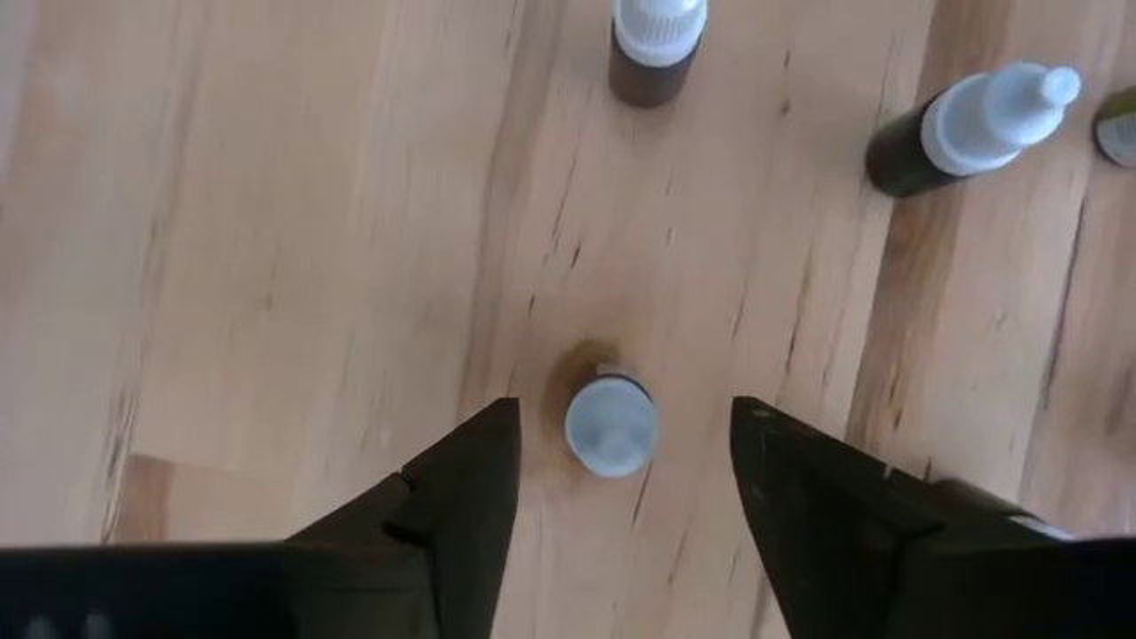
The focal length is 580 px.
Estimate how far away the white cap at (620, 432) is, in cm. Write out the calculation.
Real size ≈ 1.9 cm
Edges: (578, 390), (648, 460)
Size in the image = sqrt((648 - 578)^2 + (460 - 390)^2) = 99 px
Depth = focal length * real size / size in the image = 580 * 1.9 / 99 = 11.1 cm
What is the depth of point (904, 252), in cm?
14.2
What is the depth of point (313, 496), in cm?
15.1
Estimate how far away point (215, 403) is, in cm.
15.2
